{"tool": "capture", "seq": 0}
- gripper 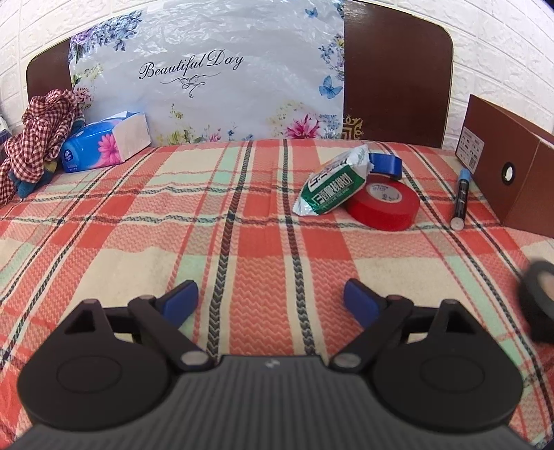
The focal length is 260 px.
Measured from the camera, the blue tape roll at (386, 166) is 9.0 in away.
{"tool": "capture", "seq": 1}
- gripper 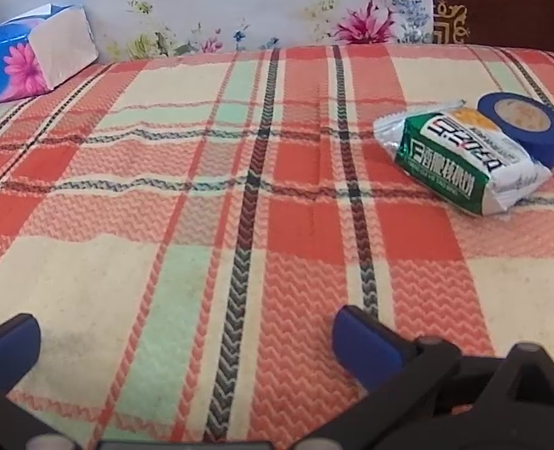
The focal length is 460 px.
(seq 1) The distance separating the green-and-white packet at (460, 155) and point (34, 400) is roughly 7.3 in.
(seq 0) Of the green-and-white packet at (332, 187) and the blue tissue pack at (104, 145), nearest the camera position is the green-and-white packet.
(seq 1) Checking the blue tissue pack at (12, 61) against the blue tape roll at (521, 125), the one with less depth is the blue tape roll.
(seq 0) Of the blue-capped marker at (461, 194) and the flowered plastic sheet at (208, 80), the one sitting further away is the flowered plastic sheet.
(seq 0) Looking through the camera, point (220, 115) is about 14.9 in away.
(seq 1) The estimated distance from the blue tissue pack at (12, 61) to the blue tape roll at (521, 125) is 14.5 in.
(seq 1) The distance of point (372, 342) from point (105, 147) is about 7.8 in.
